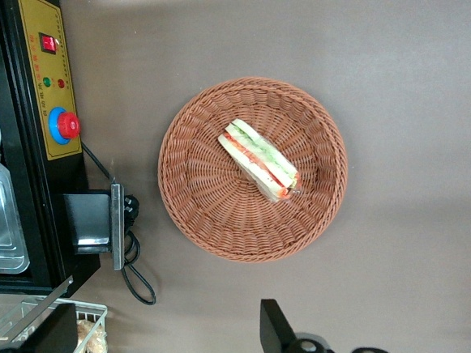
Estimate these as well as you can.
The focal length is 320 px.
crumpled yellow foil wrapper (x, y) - Can't see any crumpled yellow foil wrapper.
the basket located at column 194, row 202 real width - 11.5 in.
